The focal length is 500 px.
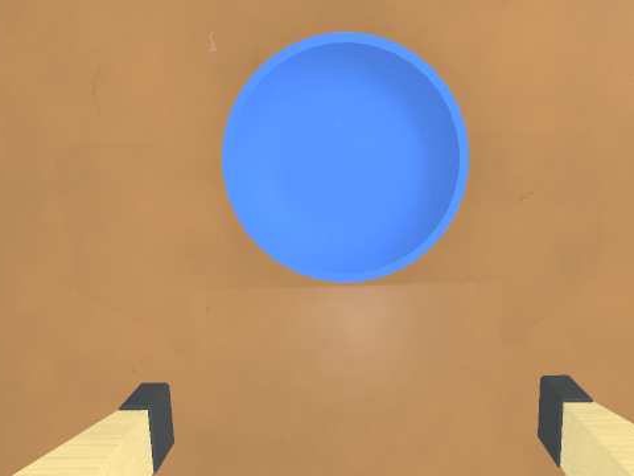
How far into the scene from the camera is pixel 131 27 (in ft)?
0.553

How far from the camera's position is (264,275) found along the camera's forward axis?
0.180m

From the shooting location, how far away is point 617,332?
17.7 cm

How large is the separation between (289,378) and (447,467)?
70 mm

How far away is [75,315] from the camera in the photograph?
187 millimetres

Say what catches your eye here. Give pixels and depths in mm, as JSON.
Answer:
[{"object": "bowl", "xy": [345, 156], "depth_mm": 168}]

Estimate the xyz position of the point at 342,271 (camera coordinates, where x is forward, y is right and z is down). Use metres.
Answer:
(0.164, 0.009, 0.011)

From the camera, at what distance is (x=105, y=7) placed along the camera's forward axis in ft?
0.551

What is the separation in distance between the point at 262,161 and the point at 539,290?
0.356 ft

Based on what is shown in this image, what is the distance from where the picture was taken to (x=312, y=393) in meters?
0.187

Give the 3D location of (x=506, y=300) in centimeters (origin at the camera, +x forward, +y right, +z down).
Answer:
(17.7, 6.9, 2.3)

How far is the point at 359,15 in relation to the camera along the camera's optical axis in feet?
0.537

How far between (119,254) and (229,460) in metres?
0.089

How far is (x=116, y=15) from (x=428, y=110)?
108 mm

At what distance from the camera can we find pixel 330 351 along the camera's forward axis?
7.24 inches
